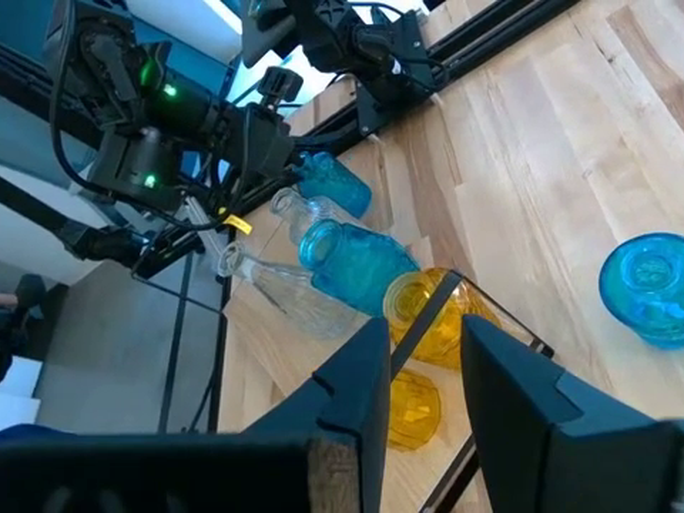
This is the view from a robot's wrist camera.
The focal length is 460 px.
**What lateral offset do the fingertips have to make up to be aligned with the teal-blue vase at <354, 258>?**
left by 33 millimeters

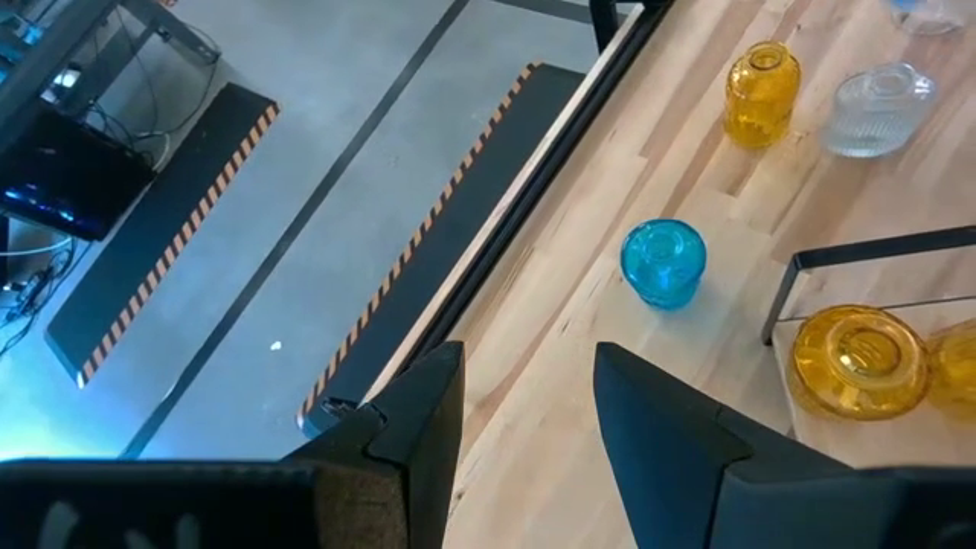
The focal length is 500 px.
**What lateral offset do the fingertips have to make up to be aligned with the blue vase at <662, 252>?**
right by 129 millimeters

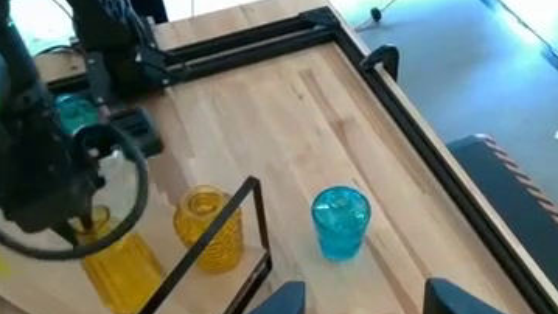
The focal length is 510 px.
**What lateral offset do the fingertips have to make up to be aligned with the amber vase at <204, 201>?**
left by 132 millimeters

